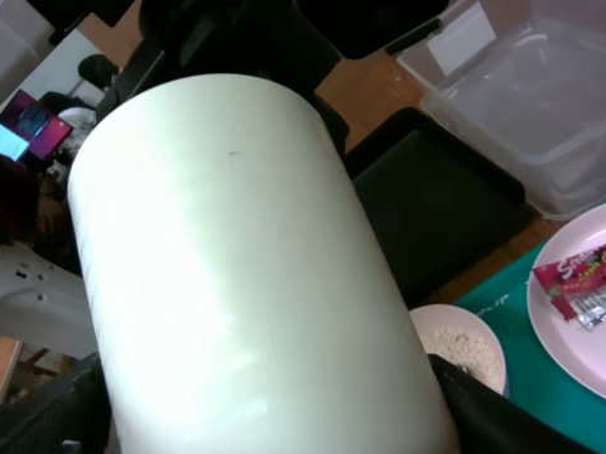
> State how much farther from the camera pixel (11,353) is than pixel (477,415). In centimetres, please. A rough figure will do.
around 171 cm
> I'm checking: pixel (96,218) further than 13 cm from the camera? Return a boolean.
false
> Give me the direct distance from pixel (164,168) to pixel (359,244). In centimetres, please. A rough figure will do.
around 4 cm
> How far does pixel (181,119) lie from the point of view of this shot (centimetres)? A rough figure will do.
around 8 cm
